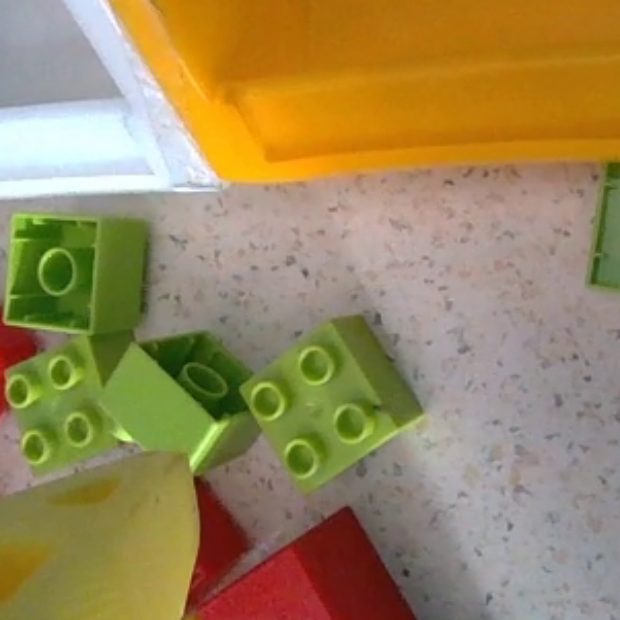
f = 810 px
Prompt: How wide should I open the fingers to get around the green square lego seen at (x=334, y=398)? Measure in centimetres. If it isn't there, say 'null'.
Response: 3.6

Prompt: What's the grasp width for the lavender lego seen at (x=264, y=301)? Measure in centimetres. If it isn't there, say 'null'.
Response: null

